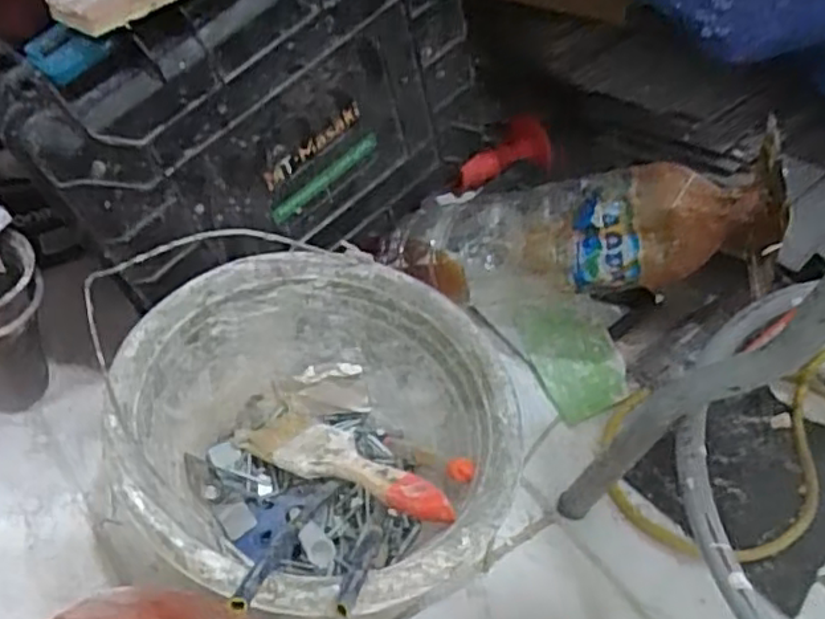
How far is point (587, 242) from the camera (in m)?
0.570
